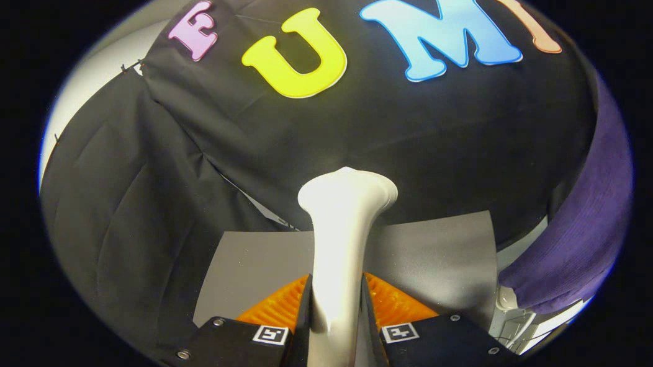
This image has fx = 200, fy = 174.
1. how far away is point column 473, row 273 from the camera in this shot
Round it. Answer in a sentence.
The z-distance from the camera to point column 473, row 273 is 5 inches.
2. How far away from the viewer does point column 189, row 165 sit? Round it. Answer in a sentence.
From where the picture was taken, point column 189, row 165 is about 28 inches away.
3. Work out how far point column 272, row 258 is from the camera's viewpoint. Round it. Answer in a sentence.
The distance from the camera to point column 272, row 258 is 11 inches.
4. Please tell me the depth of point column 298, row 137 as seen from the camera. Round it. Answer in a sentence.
In camera coordinates, point column 298, row 137 has a depth of 25 inches.
